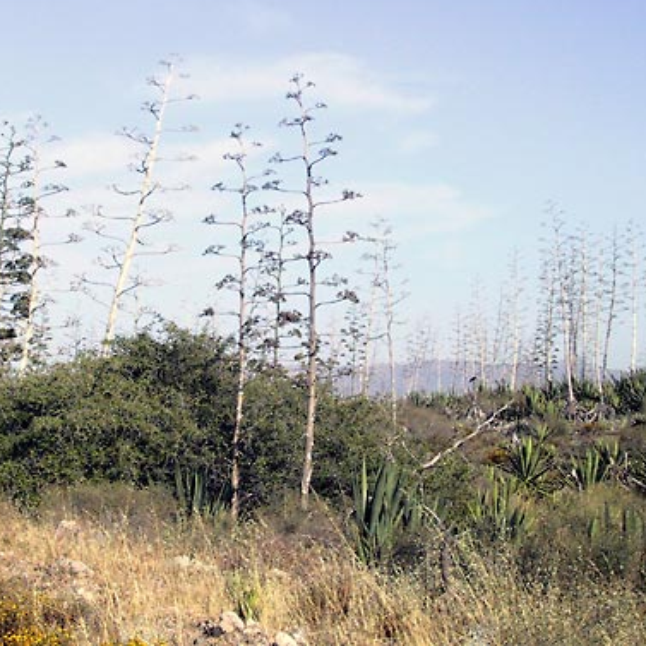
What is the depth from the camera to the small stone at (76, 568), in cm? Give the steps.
Edges: (56, 564), (93, 572)
Real size across the view ≈ 37.8 cm
Size in pixels = √((93 − 56)² + (572 − 564)²) = 38 px
Focal length ≈ 910 px
Depth = focal length × real size ÷ size in pixels = 910 × 37.8 ÷ 38 = 905.2 cm
